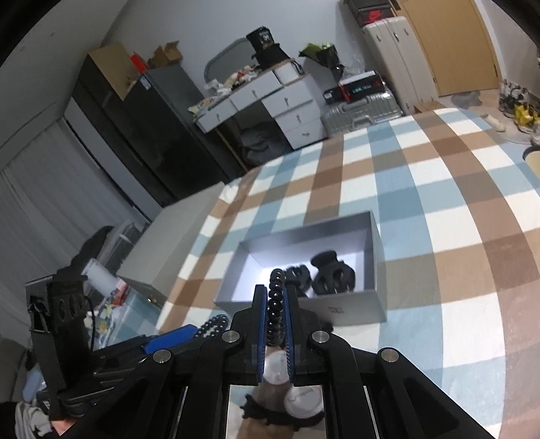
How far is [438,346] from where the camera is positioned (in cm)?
13.1

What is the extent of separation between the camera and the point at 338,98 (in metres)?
1.198

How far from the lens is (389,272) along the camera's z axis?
21.8 centimetres

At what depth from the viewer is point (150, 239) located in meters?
0.688

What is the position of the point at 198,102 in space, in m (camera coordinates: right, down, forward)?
(-0.695, -1.135, 1.894)

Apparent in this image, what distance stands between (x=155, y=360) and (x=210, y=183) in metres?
2.223

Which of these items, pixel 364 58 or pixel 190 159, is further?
pixel 190 159

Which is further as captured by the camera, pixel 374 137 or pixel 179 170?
pixel 179 170

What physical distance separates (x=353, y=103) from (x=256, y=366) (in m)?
1.316

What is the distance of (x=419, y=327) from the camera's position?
0.155 m

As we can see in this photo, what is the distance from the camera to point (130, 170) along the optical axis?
2459 mm

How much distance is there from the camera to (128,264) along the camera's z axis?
667mm

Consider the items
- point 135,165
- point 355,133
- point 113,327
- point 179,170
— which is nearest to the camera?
point 355,133

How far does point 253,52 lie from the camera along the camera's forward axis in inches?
59.87

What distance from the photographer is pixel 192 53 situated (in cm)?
165.4

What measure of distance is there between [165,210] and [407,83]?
1495mm

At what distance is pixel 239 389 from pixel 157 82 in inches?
83.92

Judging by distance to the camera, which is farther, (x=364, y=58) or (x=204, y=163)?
(x=204, y=163)

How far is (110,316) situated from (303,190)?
0.980m

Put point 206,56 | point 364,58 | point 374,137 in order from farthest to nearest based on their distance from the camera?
point 206,56 → point 364,58 → point 374,137

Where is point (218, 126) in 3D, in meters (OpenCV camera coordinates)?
(-0.452, -0.810, 1.805)

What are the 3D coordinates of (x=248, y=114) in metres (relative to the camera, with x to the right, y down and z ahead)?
(-0.208, -1.006, 1.994)

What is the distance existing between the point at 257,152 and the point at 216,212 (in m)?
1.429
